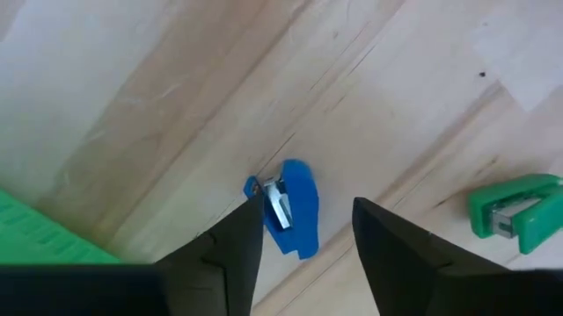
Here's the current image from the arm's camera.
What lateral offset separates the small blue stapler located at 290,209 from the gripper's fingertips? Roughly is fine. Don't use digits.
left: seven millimetres

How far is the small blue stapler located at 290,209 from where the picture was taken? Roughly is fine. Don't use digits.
one hundred twelve millimetres

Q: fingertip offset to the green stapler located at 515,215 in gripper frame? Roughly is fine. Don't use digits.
right: seventy-seven millimetres, down: one millimetre and back: four millimetres

